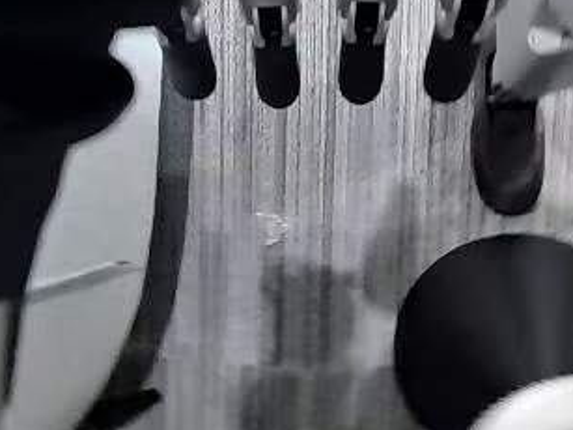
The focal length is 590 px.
Find the depth of the surface at (114, 387). Roughly 27.8 inches from the viewpoint.
Distance from the surface at (527, 309) to the surface at (111, 60)? Around 21.8 inches.
Tell me by how much the surface at (527, 309) is farther from the camera than the surface at (111, 60). The gap is 19.0 inches.
How far away from the viewer does the surface at (560, 114) sit? I'd estimate 22.8 inches.
The surface at (30, 189) is how far from the camera? Looks like 3.0 inches.
how much farther is the surface at (394, 141) compared to the surface at (49, 19) Just about 21.5 inches.
